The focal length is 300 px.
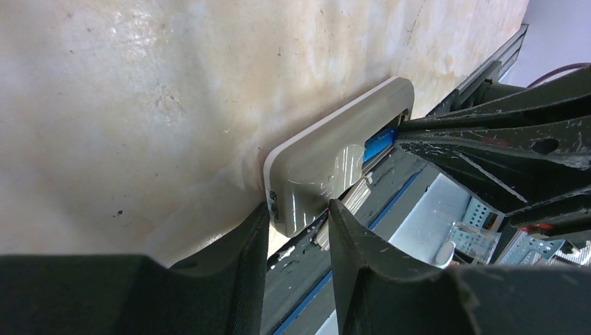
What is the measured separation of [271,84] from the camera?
0.413ft

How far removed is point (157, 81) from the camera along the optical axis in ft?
0.295

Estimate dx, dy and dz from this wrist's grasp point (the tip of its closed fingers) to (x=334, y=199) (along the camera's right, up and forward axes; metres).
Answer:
(0.017, 0.003, 0.003)

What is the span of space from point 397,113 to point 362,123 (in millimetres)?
38

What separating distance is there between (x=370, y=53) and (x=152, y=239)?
150 millimetres

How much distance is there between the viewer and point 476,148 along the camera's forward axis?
0.162 m

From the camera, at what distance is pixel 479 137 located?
0.153 metres

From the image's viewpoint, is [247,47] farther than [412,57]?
No

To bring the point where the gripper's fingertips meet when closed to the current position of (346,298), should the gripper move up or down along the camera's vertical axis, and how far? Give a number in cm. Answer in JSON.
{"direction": "down", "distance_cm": 2.1}

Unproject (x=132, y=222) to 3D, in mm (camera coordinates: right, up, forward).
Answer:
(-56, -18, 100)

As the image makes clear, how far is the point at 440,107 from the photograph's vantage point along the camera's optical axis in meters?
0.327

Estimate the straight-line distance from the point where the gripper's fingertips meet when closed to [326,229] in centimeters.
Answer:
6.3

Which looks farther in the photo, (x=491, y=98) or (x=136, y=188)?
(x=491, y=98)

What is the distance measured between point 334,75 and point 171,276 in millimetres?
141

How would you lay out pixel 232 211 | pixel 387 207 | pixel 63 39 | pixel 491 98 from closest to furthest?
1. pixel 63 39
2. pixel 232 211
3. pixel 387 207
4. pixel 491 98

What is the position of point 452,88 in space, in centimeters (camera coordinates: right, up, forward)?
(17.4, 9.0, 34.2)

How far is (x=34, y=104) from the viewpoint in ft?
0.230

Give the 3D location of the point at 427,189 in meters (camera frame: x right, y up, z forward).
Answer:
(0.162, -0.028, 0.381)

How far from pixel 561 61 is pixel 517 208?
603 millimetres

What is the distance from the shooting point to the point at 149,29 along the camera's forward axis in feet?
0.273

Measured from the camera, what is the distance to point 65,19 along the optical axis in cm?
6.9

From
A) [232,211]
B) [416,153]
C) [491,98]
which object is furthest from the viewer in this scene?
[491,98]

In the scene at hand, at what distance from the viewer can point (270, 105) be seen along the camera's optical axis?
0.130m

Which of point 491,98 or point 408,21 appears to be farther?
point 491,98

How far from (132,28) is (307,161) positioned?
80 mm

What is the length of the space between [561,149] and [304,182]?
109 millimetres

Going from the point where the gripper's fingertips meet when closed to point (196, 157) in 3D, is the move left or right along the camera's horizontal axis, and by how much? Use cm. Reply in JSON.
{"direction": "left", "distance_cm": 3.8}
